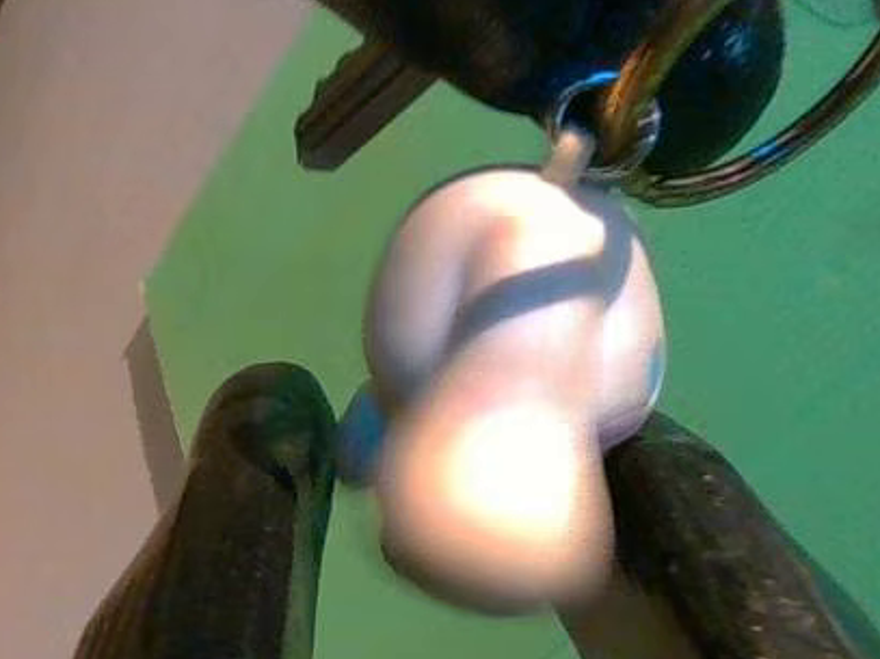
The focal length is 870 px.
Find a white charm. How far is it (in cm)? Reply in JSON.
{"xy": [502, 411], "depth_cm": 6.8}
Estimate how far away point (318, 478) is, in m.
0.080
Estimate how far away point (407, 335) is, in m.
0.074
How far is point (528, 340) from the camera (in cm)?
7.0
